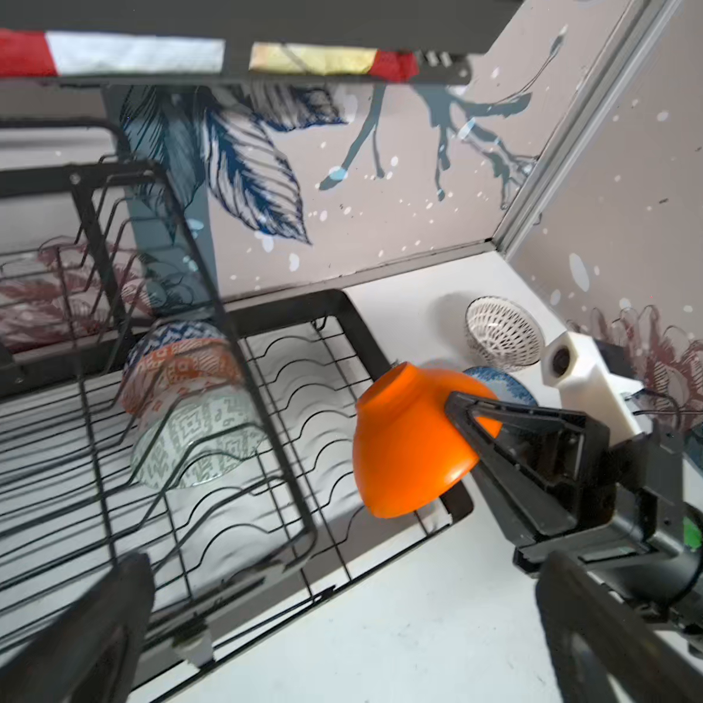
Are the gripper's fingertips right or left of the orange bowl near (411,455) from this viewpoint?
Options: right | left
left
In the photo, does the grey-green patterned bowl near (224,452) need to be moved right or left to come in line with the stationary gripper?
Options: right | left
right
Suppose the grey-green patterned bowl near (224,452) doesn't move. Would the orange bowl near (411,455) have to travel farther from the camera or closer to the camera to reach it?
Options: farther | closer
farther
